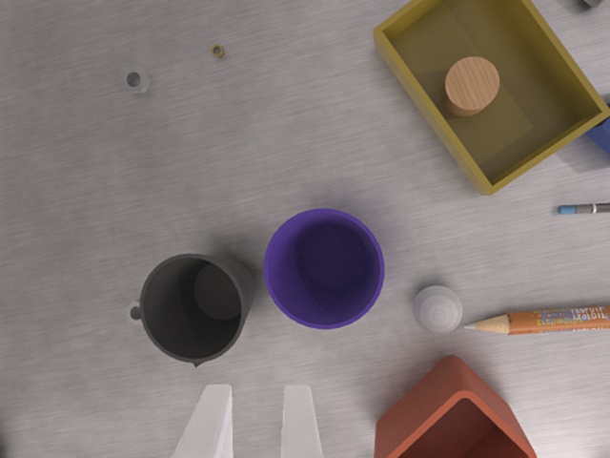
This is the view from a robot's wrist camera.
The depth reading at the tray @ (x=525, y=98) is 16.8in.
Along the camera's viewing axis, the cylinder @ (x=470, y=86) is 15.6in out.
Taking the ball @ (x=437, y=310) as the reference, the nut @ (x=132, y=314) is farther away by 2.8in.
